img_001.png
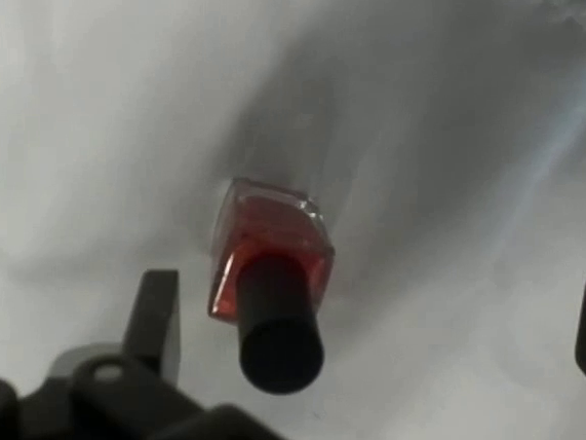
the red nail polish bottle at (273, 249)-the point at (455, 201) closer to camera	the red nail polish bottle at (273, 249)
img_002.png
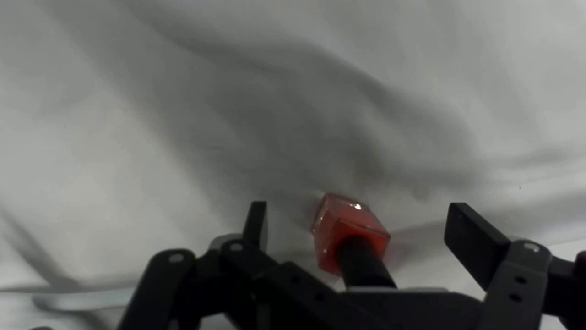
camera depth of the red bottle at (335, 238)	152 millimetres
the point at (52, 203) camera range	190 millimetres
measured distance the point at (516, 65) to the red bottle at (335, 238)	133 millimetres
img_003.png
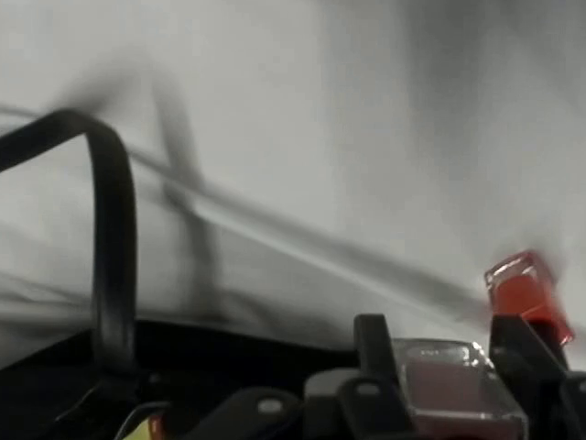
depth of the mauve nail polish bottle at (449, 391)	141 millimetres
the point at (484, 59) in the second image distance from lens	176 millimetres
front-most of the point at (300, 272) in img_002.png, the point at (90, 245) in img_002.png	the point at (300, 272) in img_002.png
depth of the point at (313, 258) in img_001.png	179 millimetres
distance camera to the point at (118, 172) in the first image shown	216 millimetres
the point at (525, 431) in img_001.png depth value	255 millimetres
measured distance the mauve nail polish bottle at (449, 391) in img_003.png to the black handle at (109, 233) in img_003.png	148 millimetres
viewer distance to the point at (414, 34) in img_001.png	208 millimetres
